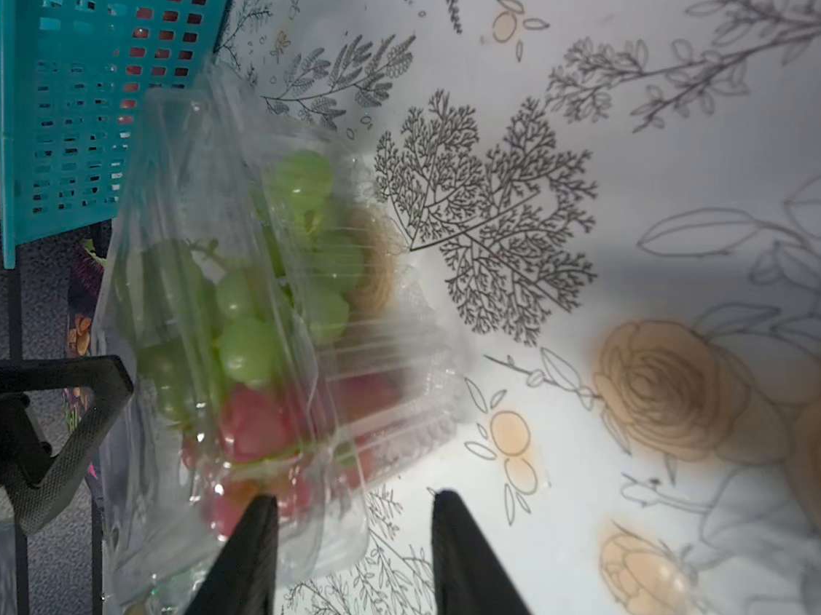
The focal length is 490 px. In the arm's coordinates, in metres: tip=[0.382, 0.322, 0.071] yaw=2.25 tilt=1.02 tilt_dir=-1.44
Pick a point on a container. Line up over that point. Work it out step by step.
Container: pixel (280, 348)
Spot straight below the gripper: (530, 448)
Error right in the image ≈ -0.054 m
Error up in the image ≈ 0.021 m
Image right, in the arm's axes = (cos(yaw), sin(yaw)) = (cos(2.25), sin(2.25)) = (-0.628, 0.778)
Image up, in the arm's axes = (-sin(yaw), cos(yaw)) = (-0.778, -0.628)
Move = error right × image right + error up × image up = -0.054 × (-0.628, 0.778) + 0.021 × (-0.778, -0.628) = (0.018, -0.055) m
New position = tip + move = (0.382, 0.322) + (0.018, -0.055) = (0.400, 0.267) m
Length of the move = √(0.018² + (-0.055)²) = 0.058 m
Already lined up (within 0.02 m)? 0.058 ≥ 0.02, so no
